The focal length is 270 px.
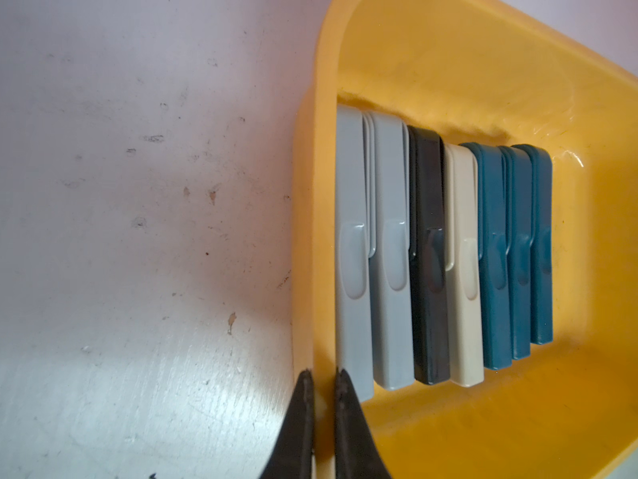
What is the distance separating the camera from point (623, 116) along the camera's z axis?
21.1cm

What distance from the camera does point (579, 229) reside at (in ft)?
0.872

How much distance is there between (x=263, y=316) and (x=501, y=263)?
16.2cm

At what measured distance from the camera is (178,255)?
0.428 feet

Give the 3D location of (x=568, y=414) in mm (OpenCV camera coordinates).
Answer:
(192, 126, 206)

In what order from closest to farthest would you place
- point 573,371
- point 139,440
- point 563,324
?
1. point 139,440
2. point 573,371
3. point 563,324

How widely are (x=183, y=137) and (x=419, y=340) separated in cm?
16.4

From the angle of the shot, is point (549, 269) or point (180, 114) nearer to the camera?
point (180, 114)

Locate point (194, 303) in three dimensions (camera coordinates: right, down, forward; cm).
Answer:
(-6.2, 3.0, 13.4)

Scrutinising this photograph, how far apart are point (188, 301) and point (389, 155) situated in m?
0.125

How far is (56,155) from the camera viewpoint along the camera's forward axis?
0.111m

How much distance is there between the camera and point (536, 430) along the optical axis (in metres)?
0.190

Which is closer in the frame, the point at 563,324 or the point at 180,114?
the point at 180,114

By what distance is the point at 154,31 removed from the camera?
0.406 ft

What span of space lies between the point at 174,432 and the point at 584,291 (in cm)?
37.4

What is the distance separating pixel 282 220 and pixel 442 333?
0.114m

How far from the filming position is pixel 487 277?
180 millimetres

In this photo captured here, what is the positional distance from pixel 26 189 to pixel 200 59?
0.091 meters

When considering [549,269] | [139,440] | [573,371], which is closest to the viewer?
[139,440]

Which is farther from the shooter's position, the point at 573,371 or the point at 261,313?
the point at 573,371

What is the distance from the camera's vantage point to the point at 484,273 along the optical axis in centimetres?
18.0

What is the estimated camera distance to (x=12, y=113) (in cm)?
10.5

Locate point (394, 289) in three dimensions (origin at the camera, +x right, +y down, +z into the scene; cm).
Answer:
(3.9, 2.4, 14.0)
